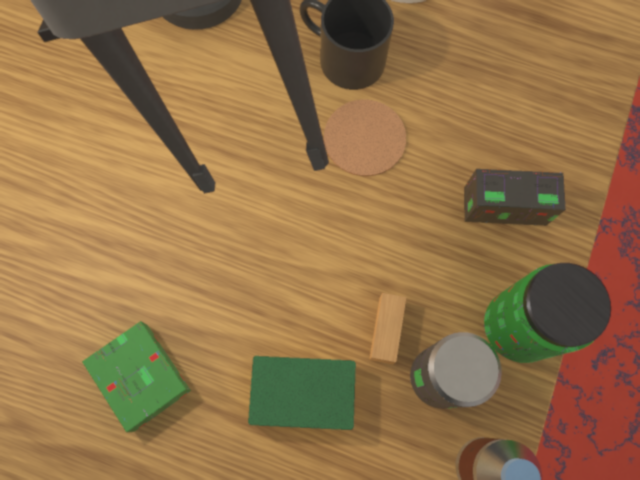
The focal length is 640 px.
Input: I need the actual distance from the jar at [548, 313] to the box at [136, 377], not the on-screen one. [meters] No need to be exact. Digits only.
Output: 0.41
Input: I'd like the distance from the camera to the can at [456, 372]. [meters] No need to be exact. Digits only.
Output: 0.57
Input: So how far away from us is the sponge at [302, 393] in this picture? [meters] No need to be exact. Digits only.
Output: 0.65
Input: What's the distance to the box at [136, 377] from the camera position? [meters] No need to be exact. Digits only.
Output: 0.66
